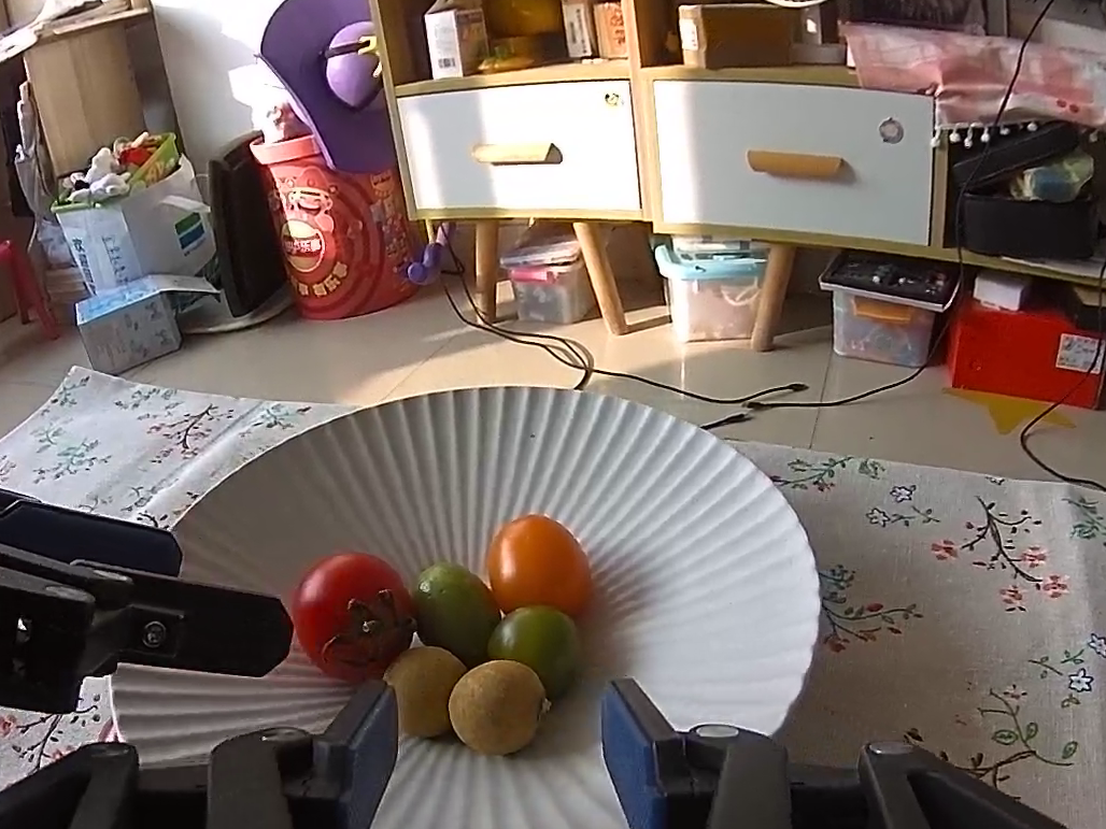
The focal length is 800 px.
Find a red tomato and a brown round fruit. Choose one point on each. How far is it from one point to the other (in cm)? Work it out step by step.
Red tomato: pixel (352, 609), depth: about 21.6 cm
Brown round fruit: pixel (495, 701), depth: about 19.9 cm
Gap in the image plane: about 4.5 cm
Depth gap = 21.6 - 19.9 = 1.7 cm
Straight-line distance = sqrt(gap in the image plane^2 + depth gap^2) = sqrt(4.5^2 + 1.7^2) = 4.8 cm
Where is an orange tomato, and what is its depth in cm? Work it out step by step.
Location: (537, 565)
Edge pixels: (487, 561), (589, 567)
Apparent size = sqrt((589 - 487)^2 + (567 - 561)^2) = 102 px
Real size: about 3.1 cm
Depth = focal length * real size / apparent size = 800 * 3.1 / 102 = 24.3 cm
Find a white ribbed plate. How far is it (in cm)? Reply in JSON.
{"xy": [705, 609], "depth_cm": 22.4}
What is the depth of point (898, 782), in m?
0.077
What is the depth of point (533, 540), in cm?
24.4
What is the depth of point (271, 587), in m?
0.258
